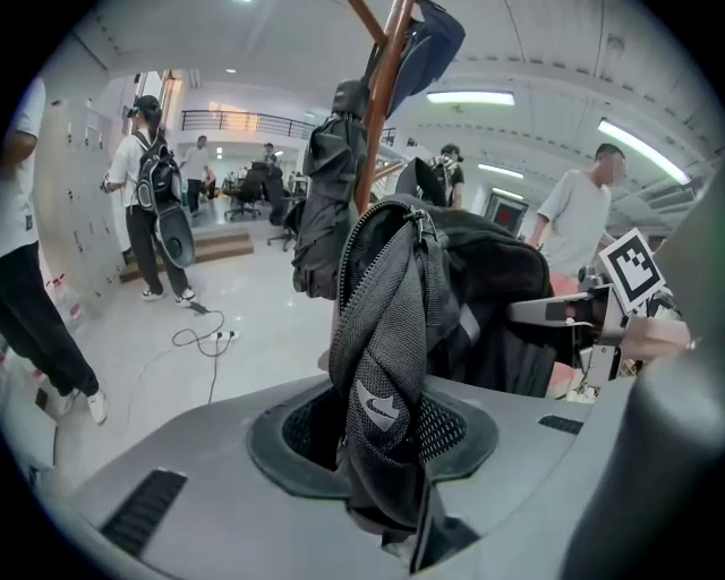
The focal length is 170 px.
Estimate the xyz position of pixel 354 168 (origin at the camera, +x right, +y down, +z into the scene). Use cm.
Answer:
(-1.4, -14.1, 17.6)

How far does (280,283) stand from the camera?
1584 mm

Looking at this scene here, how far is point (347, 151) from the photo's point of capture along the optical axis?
6.19 inches

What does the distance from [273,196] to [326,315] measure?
72.92 inches

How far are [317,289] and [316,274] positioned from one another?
0.079ft

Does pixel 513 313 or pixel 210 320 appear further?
pixel 210 320

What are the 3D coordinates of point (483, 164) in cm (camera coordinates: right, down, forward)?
(335.1, -358.1, 371.6)

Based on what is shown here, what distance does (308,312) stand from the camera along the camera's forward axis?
4.442ft

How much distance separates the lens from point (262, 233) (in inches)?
98.08

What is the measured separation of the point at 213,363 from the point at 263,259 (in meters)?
1.449

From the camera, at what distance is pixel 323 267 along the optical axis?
0.221 meters

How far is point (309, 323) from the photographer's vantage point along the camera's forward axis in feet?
4.121

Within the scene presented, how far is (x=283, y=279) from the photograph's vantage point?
1666 millimetres

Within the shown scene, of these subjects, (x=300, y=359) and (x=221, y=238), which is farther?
(x=221, y=238)

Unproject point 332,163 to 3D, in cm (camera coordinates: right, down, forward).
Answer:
(-3.8, -14.0, 16.4)

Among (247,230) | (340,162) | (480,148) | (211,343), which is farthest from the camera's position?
(480,148)

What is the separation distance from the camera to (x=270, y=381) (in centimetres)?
80.3

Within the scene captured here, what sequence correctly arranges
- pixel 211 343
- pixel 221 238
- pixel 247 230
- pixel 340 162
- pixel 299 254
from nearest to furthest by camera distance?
pixel 340 162, pixel 299 254, pixel 211 343, pixel 221 238, pixel 247 230

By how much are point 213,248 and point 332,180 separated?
2.482m

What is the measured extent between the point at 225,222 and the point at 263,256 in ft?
3.698

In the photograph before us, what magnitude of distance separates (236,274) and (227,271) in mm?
149

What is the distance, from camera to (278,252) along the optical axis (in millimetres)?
2178

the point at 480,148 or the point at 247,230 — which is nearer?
the point at 247,230
